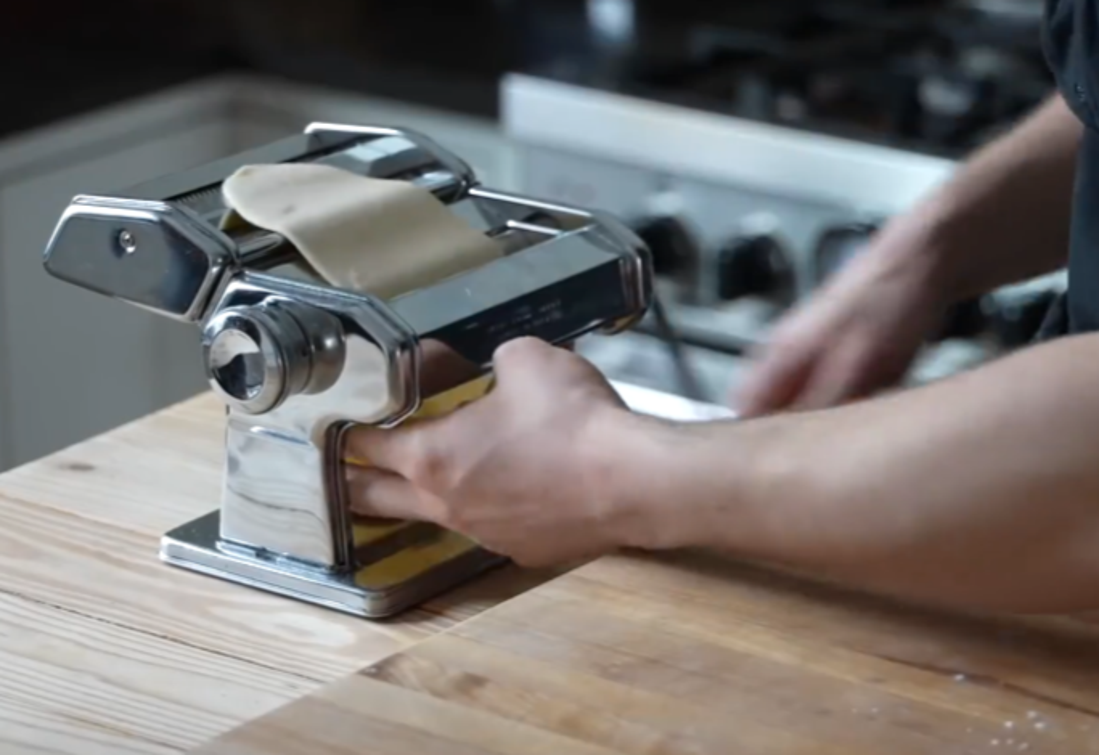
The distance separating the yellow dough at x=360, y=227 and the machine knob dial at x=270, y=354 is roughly nine centimetres.
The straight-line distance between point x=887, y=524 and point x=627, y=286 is twenty-one centimetres.
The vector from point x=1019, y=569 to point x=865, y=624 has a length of eight centimetres.
